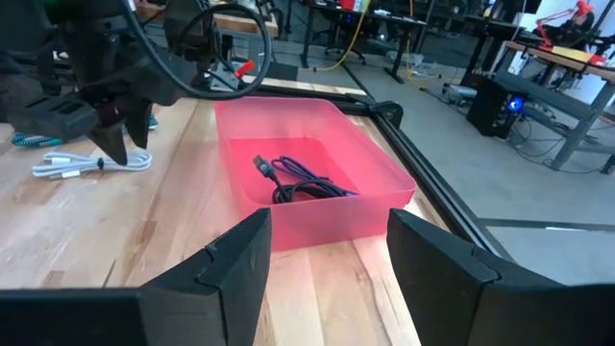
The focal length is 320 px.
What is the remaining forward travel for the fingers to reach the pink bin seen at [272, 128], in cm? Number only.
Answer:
40.8
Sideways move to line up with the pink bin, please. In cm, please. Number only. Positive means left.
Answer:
+6.7
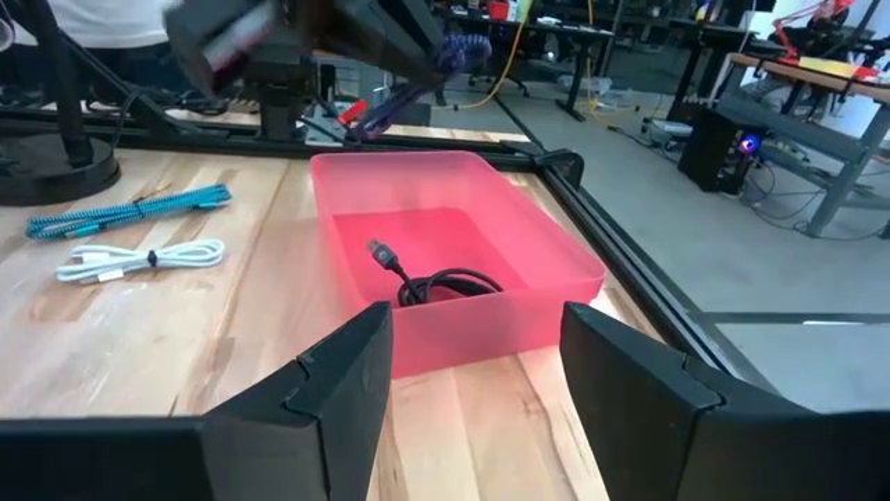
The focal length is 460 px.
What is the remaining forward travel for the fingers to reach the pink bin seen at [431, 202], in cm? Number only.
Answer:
42.4
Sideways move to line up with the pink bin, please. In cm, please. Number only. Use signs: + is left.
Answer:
+2.5
